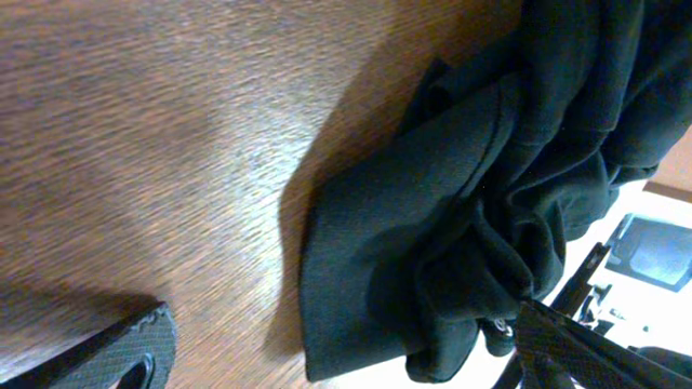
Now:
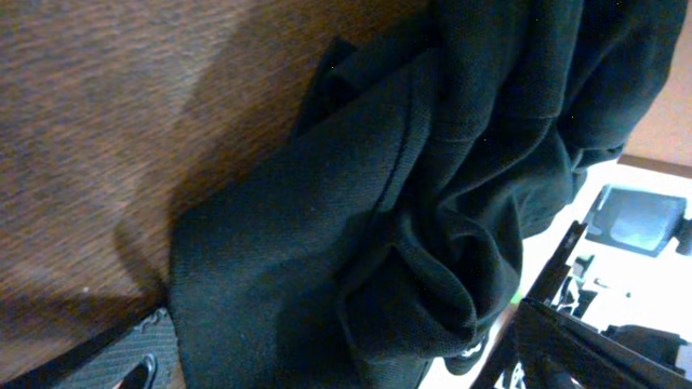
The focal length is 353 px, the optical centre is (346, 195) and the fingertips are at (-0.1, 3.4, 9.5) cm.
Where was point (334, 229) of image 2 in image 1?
[429, 206]
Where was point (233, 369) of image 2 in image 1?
[332, 319]
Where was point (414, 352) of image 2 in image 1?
[482, 311]
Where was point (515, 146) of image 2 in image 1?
[574, 153]
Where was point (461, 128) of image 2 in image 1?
[535, 134]
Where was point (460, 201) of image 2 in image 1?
[521, 195]
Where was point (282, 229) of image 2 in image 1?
[395, 200]
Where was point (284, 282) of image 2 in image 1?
[384, 246]
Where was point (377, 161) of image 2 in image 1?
[470, 154]
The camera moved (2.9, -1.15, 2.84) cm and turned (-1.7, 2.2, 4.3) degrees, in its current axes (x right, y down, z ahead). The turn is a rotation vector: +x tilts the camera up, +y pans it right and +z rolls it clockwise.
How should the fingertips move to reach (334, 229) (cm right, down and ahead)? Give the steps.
Same point in image 1: (429, 206)
Lens distortion: small
With the camera's turn undone = (429, 206) rotated by (1.7, -2.2, -4.3) degrees = (415, 190)
Parallax in x = 415 - 334 = 81 px
Pixels from centre = 415 - 346 = 69 px
Depth = (focal length × move right - pixels from centre × move ahead) / parallax = (353 × 2.9 - 69 × 2.84) / 81 = (1023.7 - 195.96) / 81 = 827.74 / 81 = 10.2 cm
Right of the camera = (x - centre x) × depth / focal length = (334 - 346) × 10.2 / 353 = -0.3 cm
Down from the camera = (y - centre y) × depth / focal length = (229 - 195) × 10.2 / 353 = 1.0 cm
Offset = (right, down, depth) - fingertips = (-0.3, 1.0, 10.2) - (-0.1, 3.4, 9.5) = (-0.2, -2.4, 0.7) cm
Between the fingers? no
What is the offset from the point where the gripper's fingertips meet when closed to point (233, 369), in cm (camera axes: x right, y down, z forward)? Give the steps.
Same point in image 1: (332, 319)
Lens distortion: small
With the camera's turn undone = (332, 319) rotated by (1.7, -2.2, -4.3) degrees = (327, 309)
Parallax in x = 327 - 233 = 94 px
Pixels from centre = 327 - 346 = -19 px
Depth = (focal length × move right - pixels from centre × move ahead) / parallax = (353 × 2.9 - (-19) × 2.84) / 94 = (1023.7 - (-53.96)) / 94 = 1077.66 / 94 = 11.5 cm
Right of the camera = (x - centre x) × depth / focal length = (233 - 346) × 11.5 / 353 = -3.7 cm
Down from the camera = (y - centre y) × depth / focal length = (369 - 195) × 11.5 / 353 = 5.7 cm
Offset = (right, down, depth) - fingertips = (-3.7, 5.7, 11.5) - (-0.1, 3.4, 9.5) = (-3.6, 2.3, 2.0) cm
Between the fingers? no
